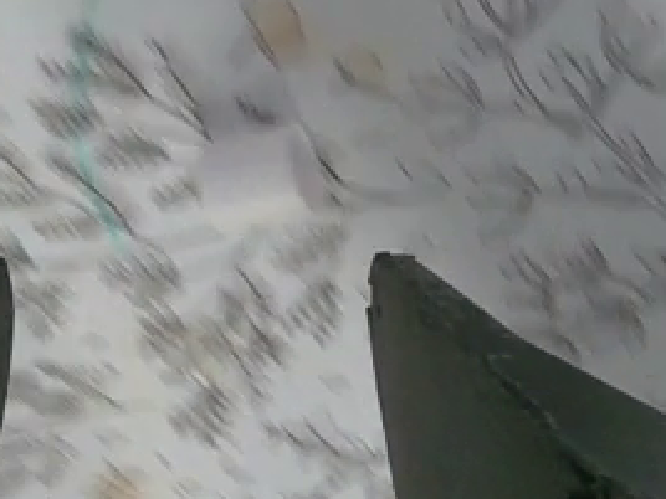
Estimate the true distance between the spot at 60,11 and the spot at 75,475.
around 12.2 cm
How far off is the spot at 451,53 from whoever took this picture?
around 21.6 cm
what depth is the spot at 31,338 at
around 26.1 cm
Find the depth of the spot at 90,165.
around 23.9 cm
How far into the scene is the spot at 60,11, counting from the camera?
around 22.4 cm
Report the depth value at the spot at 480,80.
around 21.8 cm
